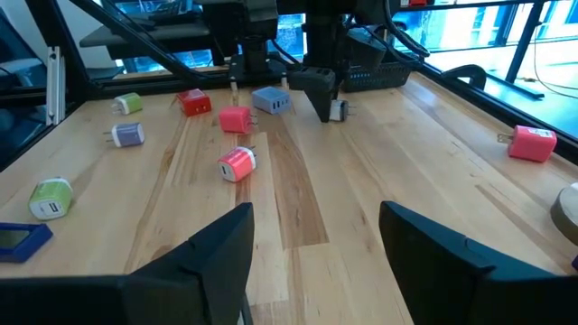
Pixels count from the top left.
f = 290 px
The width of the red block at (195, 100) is 4.9cm.
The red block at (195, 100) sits 51.2cm from the camera.
